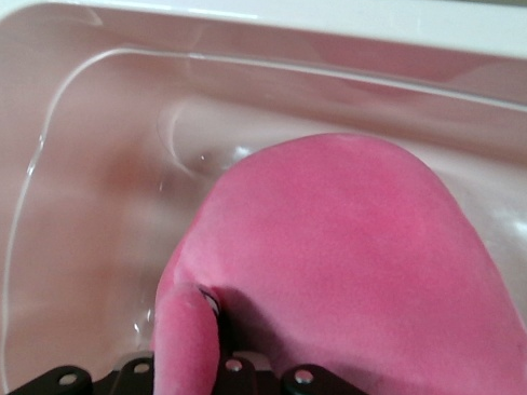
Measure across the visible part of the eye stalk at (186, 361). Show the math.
Real size ≈ 1.6 cm
Endpoints: (154, 361), (218, 361)
Apparent size = 218 - 154 = 64 px
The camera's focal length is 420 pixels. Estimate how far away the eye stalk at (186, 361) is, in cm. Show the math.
Depth = focal length × real size / apparent size = 420 × 1.6 / 64 = 10.5 cm
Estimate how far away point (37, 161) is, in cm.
20.8
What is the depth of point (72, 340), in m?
0.255
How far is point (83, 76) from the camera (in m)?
0.204
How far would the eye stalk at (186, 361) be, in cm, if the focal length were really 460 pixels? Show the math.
Depth = focal length × real size / apparent size = 460 × 1.6 / 64 = 11.5 cm
